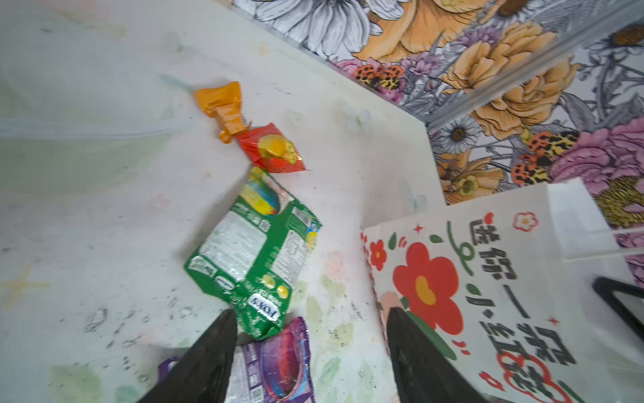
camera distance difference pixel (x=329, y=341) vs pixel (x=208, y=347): 25 centimeters.
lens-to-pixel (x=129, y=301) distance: 21 centimeters.
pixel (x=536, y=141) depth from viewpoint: 59 centimeters.
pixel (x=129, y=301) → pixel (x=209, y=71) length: 30 centimeters.
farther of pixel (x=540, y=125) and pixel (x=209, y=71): Pixel (x=540, y=125).
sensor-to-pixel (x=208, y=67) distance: 34 centimeters.
